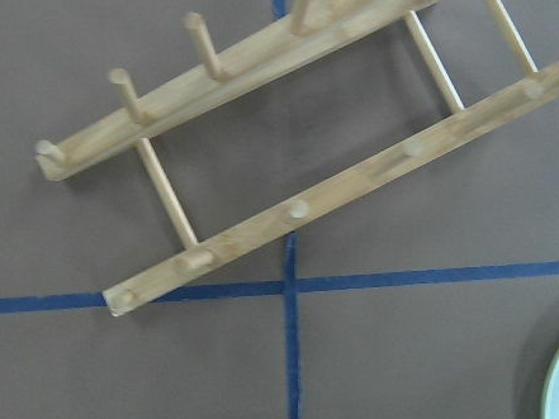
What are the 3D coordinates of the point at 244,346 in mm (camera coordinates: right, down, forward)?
(-24, 94, 411)

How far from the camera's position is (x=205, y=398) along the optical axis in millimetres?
405

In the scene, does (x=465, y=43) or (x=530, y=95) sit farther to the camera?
(x=465, y=43)

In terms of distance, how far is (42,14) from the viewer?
41.4 centimetres

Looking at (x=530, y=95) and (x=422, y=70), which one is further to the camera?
(x=422, y=70)

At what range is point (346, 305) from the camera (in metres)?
0.42

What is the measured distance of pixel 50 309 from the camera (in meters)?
0.40

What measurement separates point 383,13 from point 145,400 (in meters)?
0.32

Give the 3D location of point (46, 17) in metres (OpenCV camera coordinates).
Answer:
(-0.165, -0.136, 0.414)

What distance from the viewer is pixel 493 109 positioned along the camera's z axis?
0.35m

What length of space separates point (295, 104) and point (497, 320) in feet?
0.71

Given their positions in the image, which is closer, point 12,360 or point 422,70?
point 12,360

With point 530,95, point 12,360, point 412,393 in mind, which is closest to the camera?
point 530,95

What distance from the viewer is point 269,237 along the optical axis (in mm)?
371

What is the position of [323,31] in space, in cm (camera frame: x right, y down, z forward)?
(2.8, -11.3, 36.7)

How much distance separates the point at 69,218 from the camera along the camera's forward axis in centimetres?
40.5

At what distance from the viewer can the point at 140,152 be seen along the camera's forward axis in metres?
0.41

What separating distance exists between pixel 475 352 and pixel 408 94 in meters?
0.20

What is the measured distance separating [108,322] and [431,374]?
0.23m

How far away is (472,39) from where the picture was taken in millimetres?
446

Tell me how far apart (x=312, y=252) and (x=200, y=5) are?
198mm

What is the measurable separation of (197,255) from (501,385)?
241 millimetres

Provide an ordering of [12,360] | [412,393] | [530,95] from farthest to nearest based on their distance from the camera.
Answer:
1. [412,393]
2. [12,360]
3. [530,95]
